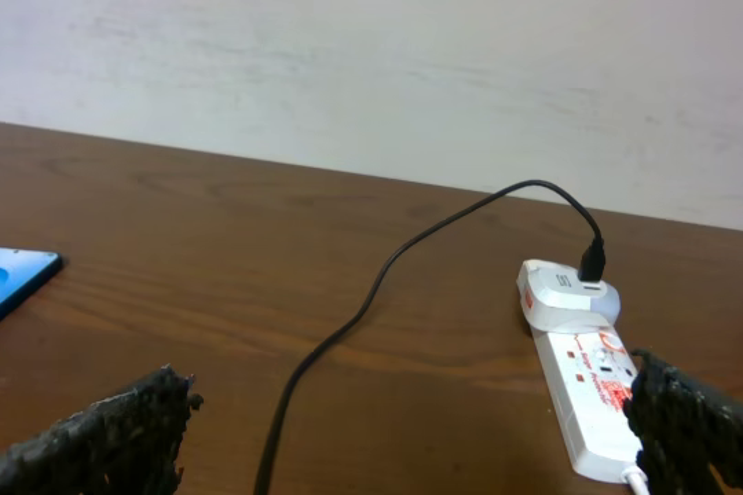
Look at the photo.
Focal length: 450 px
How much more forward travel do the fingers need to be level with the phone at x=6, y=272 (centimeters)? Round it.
23 centimeters.
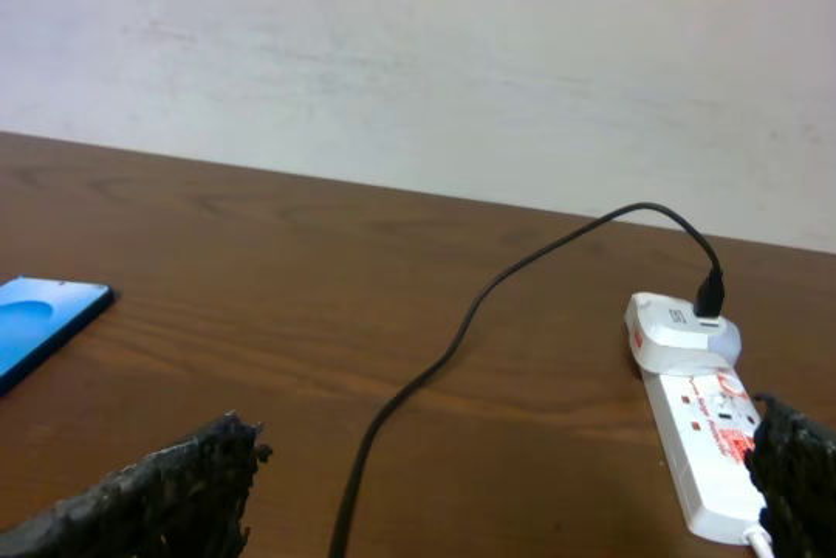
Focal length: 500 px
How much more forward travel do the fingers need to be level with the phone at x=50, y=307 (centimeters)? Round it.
23 centimeters.
